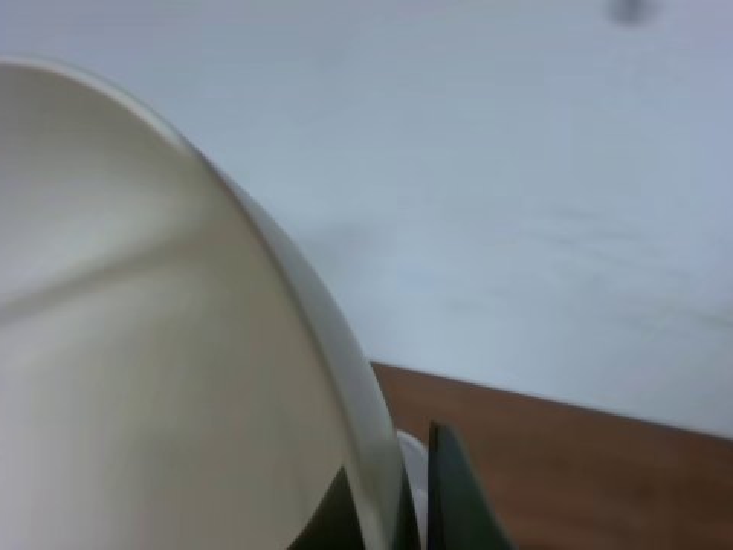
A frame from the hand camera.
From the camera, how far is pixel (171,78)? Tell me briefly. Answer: That's 36.7 cm.
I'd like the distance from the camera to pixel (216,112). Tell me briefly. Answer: Approximately 37.3 cm.
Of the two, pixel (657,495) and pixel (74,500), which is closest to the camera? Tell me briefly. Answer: Pixel (74,500) is closer.
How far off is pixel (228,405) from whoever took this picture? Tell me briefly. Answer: Looks like 12.5 cm.
